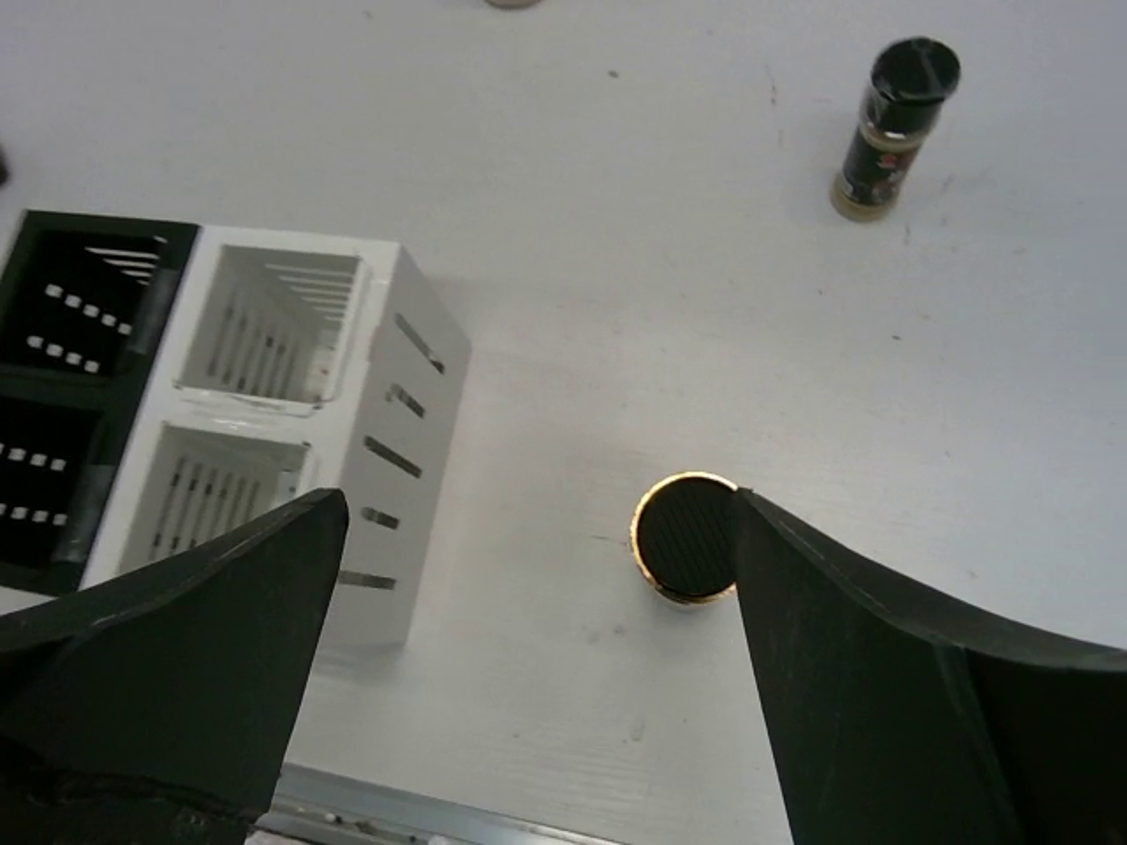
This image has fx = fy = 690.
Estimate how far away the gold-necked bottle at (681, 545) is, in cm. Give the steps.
Physical span ≈ 4.2 cm
Edges: (679, 602), (684, 472)
Apparent span = √((684 − 679)² + (602 − 472)²) = 130 px
Distance = focal length × physical span / apparent span = 690 × 4.2 / 130 = 22.3 cm
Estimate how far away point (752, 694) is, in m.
0.368
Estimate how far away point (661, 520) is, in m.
0.228
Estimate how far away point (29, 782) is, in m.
0.065
